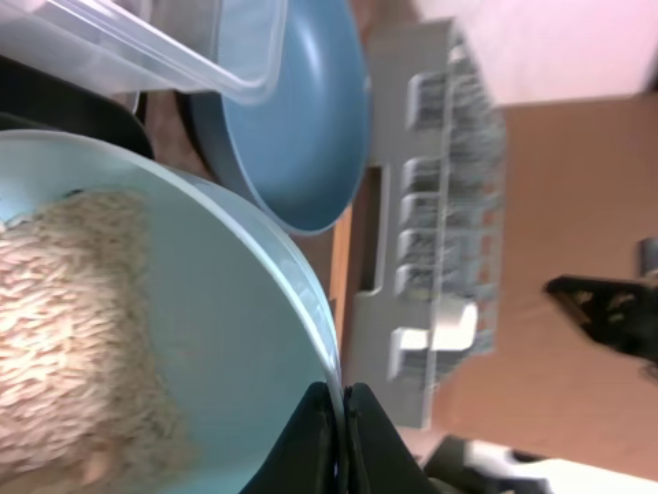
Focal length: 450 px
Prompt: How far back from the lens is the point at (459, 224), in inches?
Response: 36.3 in

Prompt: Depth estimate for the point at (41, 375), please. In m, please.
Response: 0.124 m

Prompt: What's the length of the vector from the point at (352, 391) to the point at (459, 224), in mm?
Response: 880 mm

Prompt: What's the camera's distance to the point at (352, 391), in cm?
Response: 8.5 cm

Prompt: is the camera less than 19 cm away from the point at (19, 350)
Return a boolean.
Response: True

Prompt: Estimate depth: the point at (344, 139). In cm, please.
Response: 41.0 cm

